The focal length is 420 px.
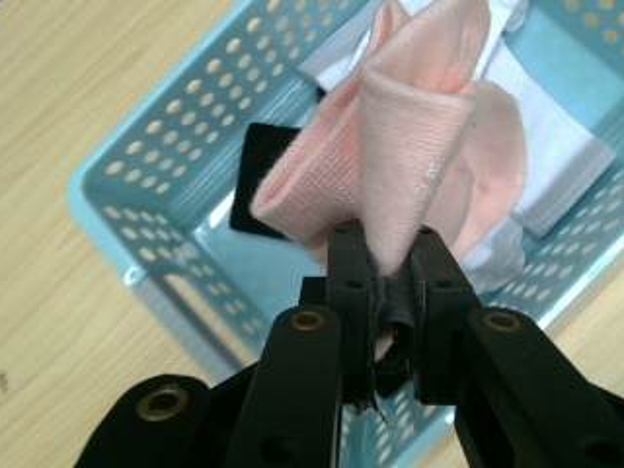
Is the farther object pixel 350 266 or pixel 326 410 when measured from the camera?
pixel 350 266

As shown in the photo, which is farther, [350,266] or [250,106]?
[250,106]

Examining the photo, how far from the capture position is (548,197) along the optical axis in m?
0.244

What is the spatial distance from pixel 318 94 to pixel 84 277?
0.204m

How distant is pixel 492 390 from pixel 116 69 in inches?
13.17

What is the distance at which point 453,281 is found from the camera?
3.28 inches

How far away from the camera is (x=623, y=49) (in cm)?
23.6

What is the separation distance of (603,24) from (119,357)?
371 mm

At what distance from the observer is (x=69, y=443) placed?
297 millimetres

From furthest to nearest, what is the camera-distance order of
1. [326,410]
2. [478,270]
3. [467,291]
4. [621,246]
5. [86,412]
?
[86,412] > [478,270] > [621,246] > [467,291] > [326,410]

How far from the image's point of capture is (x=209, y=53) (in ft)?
0.719

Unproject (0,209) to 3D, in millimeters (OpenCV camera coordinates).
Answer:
(-223, -18, 320)

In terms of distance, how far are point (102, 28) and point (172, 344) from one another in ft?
0.765

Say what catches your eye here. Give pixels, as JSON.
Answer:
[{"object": "pink sock", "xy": [389, 147]}]

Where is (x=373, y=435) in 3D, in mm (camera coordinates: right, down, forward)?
(32, 105, 218)

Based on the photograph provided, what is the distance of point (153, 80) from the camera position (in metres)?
0.308

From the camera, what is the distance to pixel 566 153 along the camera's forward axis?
24.6 cm

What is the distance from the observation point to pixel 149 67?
0.310m
